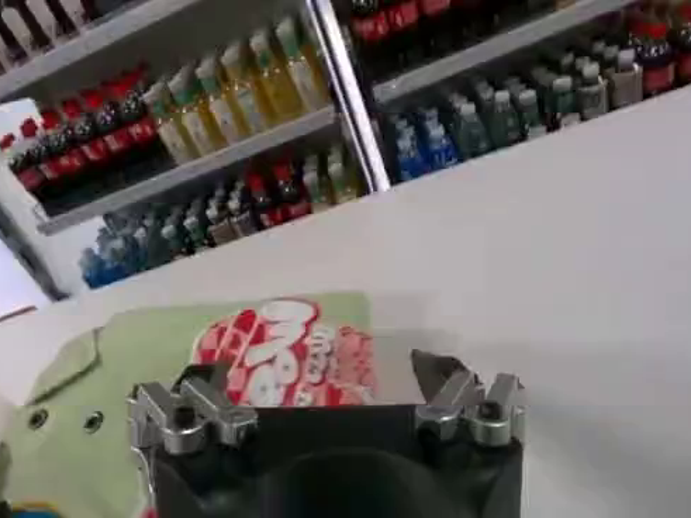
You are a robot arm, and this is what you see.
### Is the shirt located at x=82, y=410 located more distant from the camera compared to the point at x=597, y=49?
No

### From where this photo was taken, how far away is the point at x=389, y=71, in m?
It's about 1.113 meters away.

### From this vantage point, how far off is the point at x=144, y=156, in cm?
It's 120.4 centimeters away.

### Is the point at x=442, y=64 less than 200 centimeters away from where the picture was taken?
Yes

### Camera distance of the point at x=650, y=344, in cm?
Looks like 23.2 centimeters.

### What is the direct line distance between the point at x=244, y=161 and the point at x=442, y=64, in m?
~0.614 meters

